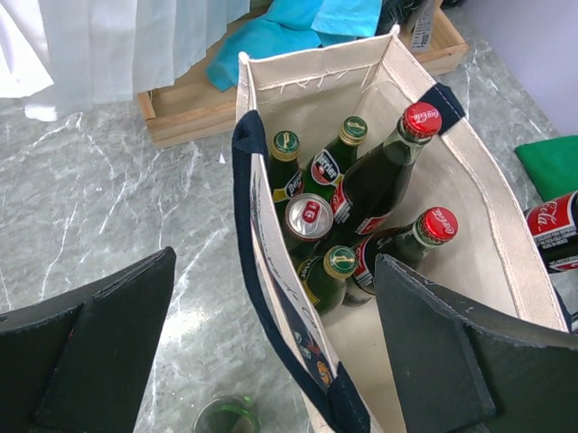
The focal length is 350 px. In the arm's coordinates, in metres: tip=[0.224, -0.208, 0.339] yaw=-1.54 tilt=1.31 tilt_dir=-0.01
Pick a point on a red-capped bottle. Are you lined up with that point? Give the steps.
Red-capped bottle: pixel (372, 188)
Spot straight below the gripper: (241, 337)
Gap right in the image ≈ 0.099 m
Gap up in the image ≈ 0.110 m
Image right, in the arm's axes = (cos(yaw), sin(yaw)) = (cos(-1.54), sin(-1.54)) = (0.031, -1.000)
Image up, in the arm's axes = (-sin(yaw), cos(yaw)) = (1.000, 0.031)
Move = gap right × image right + gap up × image up = 0.099 × (0.031, -1.000) + 0.110 × (1.000, 0.031) = (0.113, -0.096) m
Target = tip + move = (0.224, -0.208) + (0.113, -0.096) = (0.337, -0.304) m
Distance to move = √(0.113² + (-0.096)²) = 0.148 m
Lined up (within 0.02 m)? 0.148 ≥ 0.02, so no
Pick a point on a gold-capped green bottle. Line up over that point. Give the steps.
Gold-capped green bottle: pixel (285, 176)
Spot straight below the gripper: (241, 337)
Gap right in the image ≈ 0.030 m
Gap up in the image ≈ 0.150 m
Image right, in the arm's axes = (cos(yaw), sin(yaw)) = (cos(-1.54), sin(-1.54)) = (0.031, -1.000)
Image up, in the arm's axes = (-sin(yaw), cos(yaw)) = (1.000, 0.031)
Move = gap right × image right + gap up × image up = 0.030 × (0.031, -1.000) + 0.150 × (1.000, 0.031) = (0.151, -0.025) m
Target = tip + move = (0.224, -0.208) + (0.151, -0.025) = (0.375, -0.233) m
Distance to move = √(0.151² + (-0.025)²) = 0.153 m
Lined up before the move (within 0.02 m)? 0.153 ≥ 0.02, so no
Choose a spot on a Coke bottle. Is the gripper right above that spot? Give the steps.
Coke bottle: pixel (561, 238)
Spot straight below the gripper: (241, 337)
Gap right in the image ≈ 0.257 m
Gap up in the image ≈ 0.066 m
Image right, in the arm's axes = (cos(yaw), sin(yaw)) = (cos(-1.54), sin(-1.54)) = (0.031, -1.000)
Image up, in the arm's axes = (-sin(yaw), cos(yaw)) = (1.000, 0.031)
Move = gap right × image right + gap up × image up = 0.257 × (0.031, -1.000) + 0.066 × (1.000, 0.031) = (0.074, -0.255) m
Target = tip + move = (0.224, -0.208) + (0.074, -0.255) = (0.298, -0.463) m
Distance to move = √(0.074² + (-0.255)²) = 0.266 m
Lined up (within 0.02 m)? 0.266 ≥ 0.02, so no
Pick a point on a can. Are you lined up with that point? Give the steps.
Can: pixel (308, 223)
Spot straight below the gripper: (241, 337)
Gap right in the image ≈ 0.056 m
Gap up in the image ≈ 0.103 m
Image right, in the arm's axes = (cos(yaw), sin(yaw)) = (cos(-1.54), sin(-1.54)) = (0.031, -1.000)
Image up, in the arm's axes = (-sin(yaw), cos(yaw)) = (1.000, 0.031)
Move = gap right × image right + gap up × image up = 0.056 × (0.031, -1.000) + 0.103 × (1.000, 0.031) = (0.105, -0.053) m
Target = tip + move = (0.224, -0.208) + (0.105, -0.053) = (0.329, -0.261) m
Distance to move = √(0.105² + (-0.053)²) = 0.118 m
Lined up (within 0.02 m)? 0.118 ≥ 0.02, so no
